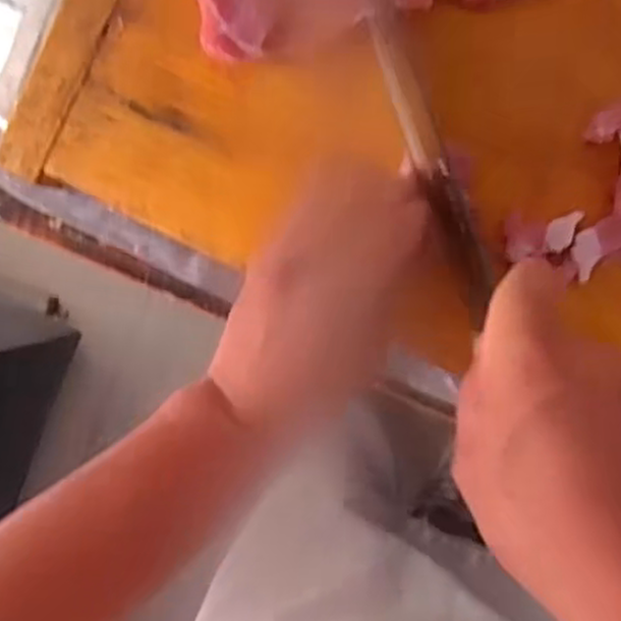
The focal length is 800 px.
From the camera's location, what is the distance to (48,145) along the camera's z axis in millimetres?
451

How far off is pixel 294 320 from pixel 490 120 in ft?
0.51

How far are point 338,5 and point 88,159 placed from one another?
16.3 cm

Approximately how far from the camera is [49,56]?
1.468 feet

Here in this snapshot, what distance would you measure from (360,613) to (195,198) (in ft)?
1.08

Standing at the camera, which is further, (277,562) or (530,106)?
(277,562)

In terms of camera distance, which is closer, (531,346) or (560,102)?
(531,346)

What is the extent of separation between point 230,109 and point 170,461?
0.636 feet

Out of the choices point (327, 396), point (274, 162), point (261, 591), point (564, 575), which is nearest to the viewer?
point (564, 575)

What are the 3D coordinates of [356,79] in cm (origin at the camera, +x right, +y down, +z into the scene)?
(2.4, -12.0, 41.5)

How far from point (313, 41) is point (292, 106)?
0.04m

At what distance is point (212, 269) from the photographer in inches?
18.92

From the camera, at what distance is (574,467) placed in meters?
0.28

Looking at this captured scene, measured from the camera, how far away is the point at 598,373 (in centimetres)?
30.0

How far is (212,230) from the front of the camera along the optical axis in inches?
17.35

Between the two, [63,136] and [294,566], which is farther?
[294,566]

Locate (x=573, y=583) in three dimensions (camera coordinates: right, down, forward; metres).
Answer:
(0.091, 0.094, 0.274)

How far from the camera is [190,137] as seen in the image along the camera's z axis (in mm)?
442

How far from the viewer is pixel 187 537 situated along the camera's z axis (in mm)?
361

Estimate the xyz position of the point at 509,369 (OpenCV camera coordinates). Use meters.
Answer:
(0.076, 0.022, 0.305)

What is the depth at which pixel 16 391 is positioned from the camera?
3.678 feet

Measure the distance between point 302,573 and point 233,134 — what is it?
36.1cm

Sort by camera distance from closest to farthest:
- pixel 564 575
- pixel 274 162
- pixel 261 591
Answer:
1. pixel 564 575
2. pixel 274 162
3. pixel 261 591
